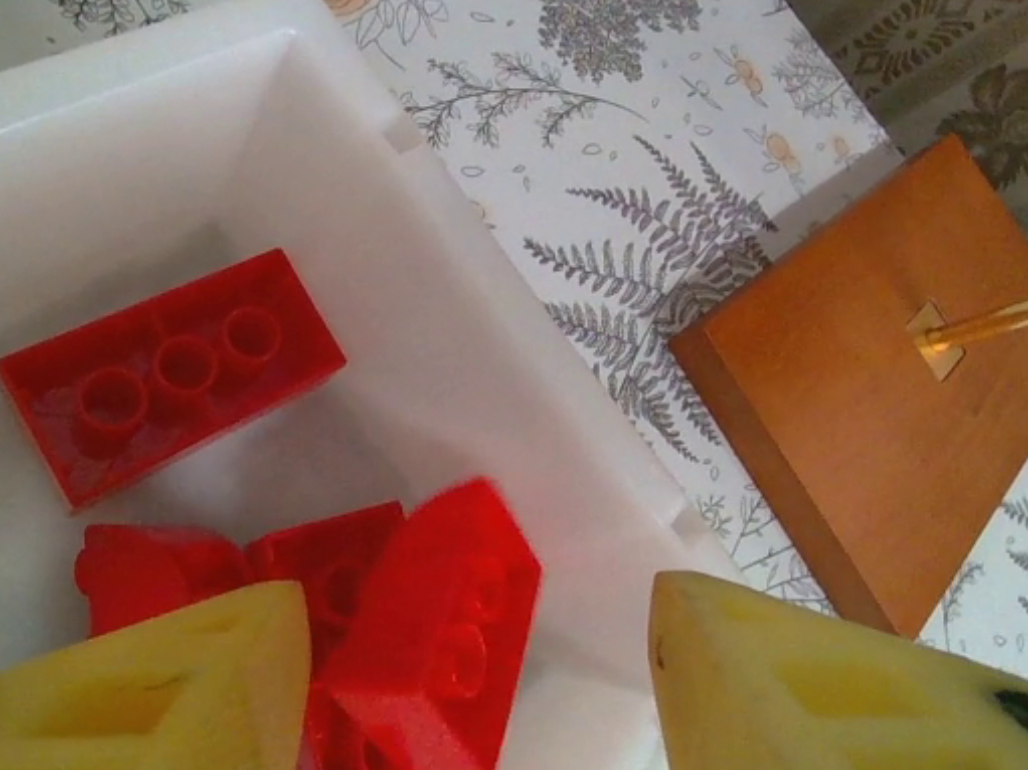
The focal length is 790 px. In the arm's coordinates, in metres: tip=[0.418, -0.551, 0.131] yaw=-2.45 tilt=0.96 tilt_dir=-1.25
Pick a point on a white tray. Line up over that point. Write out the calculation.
White tray: pixel (13, 206)
Spot straight below the gripper: (331, 638)
Error right in the picture ≈ -0.063 m
Error up in the picture ≈ 0.063 m
Picture right, in the arm's axes = (cos(yaw), sin(yaw)) = (cos(-2.45), sin(-2.45)) = (-0.770, -0.638)
Picture up, in the arm's axes = (-sin(yaw), cos(yaw)) = (0.638, -0.770)
Move = error right · picture right + error up · picture up = -0.063 · (-0.770, -0.638) + 0.063 · (0.638, -0.770) = (0.089, -0.008) m
New position = tip + move = (0.418, -0.551) + (0.089, -0.008) = (0.507, -0.559) m
Distance to move = √(0.089² + (-0.008)²) = 0.089 m
Already lined up (within 0.02 m)? 0.089 ≥ 0.02, so no
